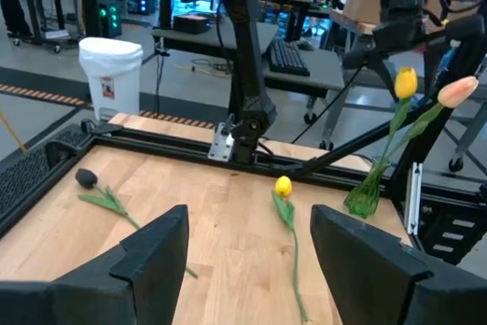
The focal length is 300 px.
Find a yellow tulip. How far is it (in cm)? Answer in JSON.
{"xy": [405, 82], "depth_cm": 47.1}
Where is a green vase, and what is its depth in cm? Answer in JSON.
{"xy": [362, 200], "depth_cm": 65.4}
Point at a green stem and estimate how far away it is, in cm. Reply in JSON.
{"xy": [296, 266], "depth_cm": 52.0}
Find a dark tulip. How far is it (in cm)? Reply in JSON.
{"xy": [86, 177], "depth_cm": 60.7}
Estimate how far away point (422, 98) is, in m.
0.491
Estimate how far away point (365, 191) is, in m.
0.648
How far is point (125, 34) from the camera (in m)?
4.710
